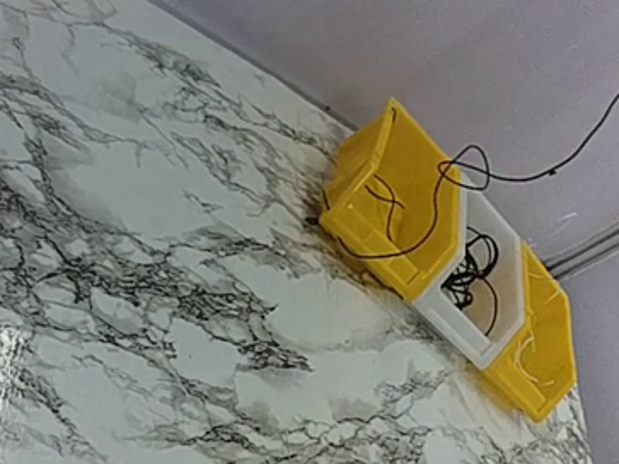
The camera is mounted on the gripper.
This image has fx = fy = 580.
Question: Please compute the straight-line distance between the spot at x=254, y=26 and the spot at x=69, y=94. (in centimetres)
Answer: 25.5 cm.

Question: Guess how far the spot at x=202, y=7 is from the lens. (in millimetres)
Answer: 566 mm.

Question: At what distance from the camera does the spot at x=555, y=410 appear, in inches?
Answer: 28.0 in.

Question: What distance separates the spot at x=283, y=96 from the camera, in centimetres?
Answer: 60.5 cm.

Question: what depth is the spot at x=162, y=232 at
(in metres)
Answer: 0.404 m.

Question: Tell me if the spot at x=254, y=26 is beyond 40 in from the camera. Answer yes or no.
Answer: No.

